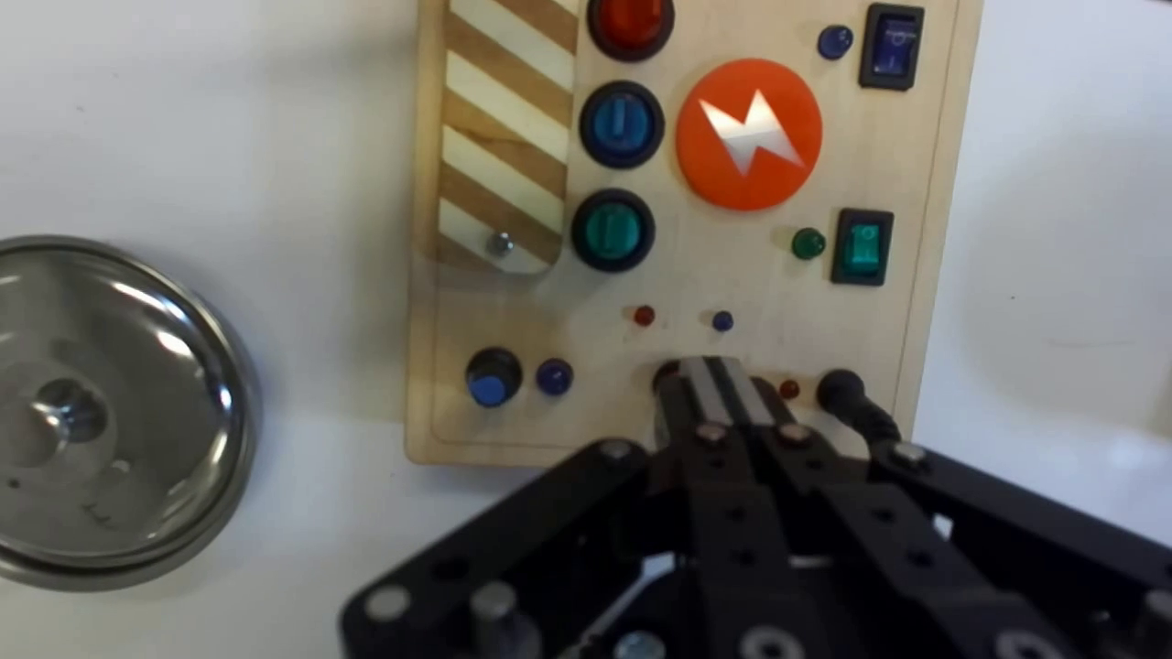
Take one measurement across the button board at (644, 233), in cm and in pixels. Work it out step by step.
Actual size ≈ 14.8 cm
Opposite edges: (412, 233), (944, 233)
Apparent size = 944 - 412 = 532 px
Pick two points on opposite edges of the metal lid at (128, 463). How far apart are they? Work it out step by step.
Actual size ≈ 9.6 cm
Opposite edges: (128, 254), (128, 586)
Apparent size = 586 - 254 = 332 px
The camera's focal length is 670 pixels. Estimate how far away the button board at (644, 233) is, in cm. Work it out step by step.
Depth = focal length * actual size / apparent size = 670 * 14.8 / 532 = 18.6 cm
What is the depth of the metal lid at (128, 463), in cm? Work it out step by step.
Depth = focal length * actual size / apparent size = 670 * 9.6 / 332 = 19.4 cm
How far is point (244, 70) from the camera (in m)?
0.198
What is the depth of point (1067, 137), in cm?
22.0
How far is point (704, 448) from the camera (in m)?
0.126
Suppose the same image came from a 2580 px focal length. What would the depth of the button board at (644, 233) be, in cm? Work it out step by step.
Depth = focal length * actual size / apparent size = 2580 * 14.8 / 532 = 71.8 cm
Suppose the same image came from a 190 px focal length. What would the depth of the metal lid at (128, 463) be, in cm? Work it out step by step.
Depth = focal length * actual size / apparent size = 190 * 9.6 / 332 = 5.5 cm
